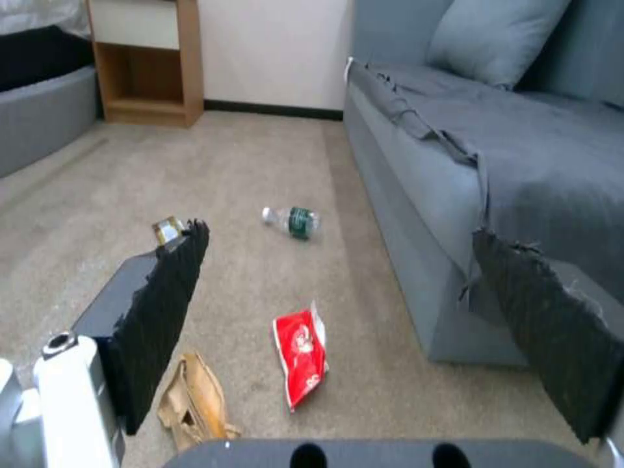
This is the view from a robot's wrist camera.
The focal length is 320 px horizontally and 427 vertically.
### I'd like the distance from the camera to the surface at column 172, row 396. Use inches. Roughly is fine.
19 in

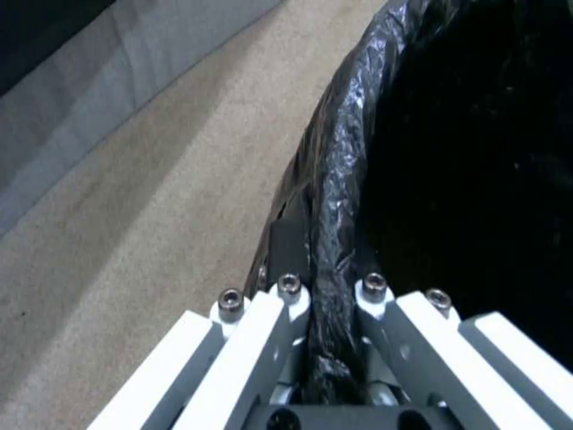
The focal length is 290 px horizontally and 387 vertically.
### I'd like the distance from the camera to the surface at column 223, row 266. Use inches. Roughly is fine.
17 in

